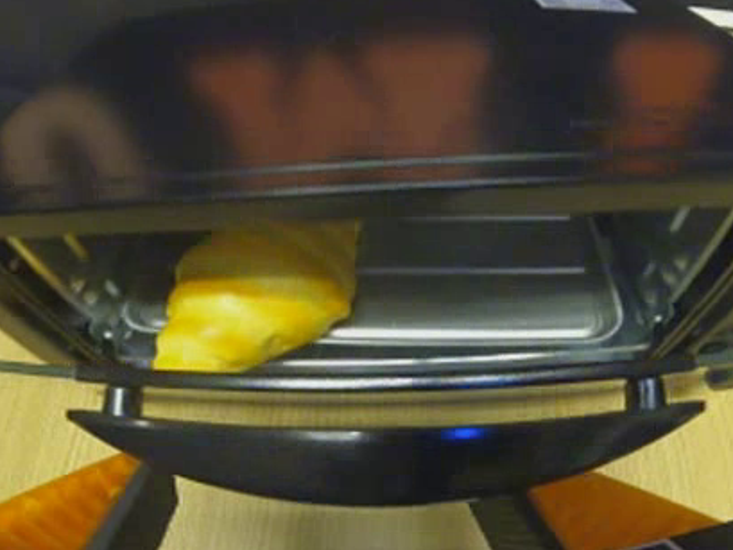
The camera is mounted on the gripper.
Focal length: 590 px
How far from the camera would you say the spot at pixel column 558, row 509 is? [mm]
Approx. 112 mm
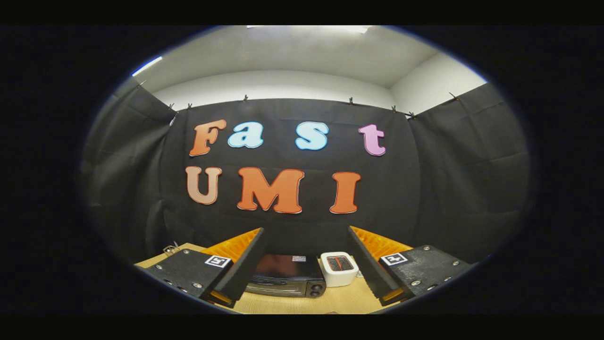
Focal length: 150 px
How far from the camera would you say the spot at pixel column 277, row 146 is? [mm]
Approx. 788 mm
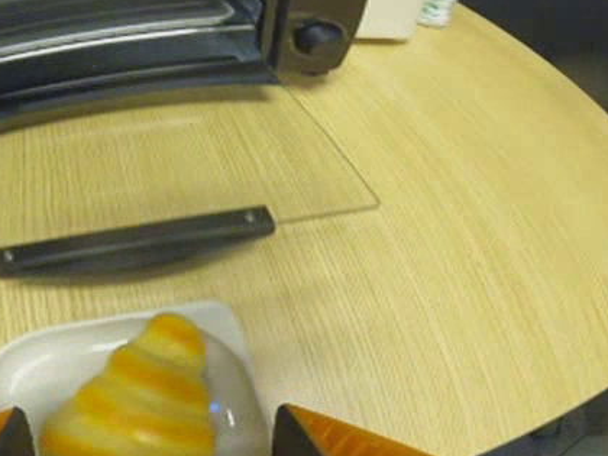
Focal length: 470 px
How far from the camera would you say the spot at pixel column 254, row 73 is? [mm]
Approx. 338 mm
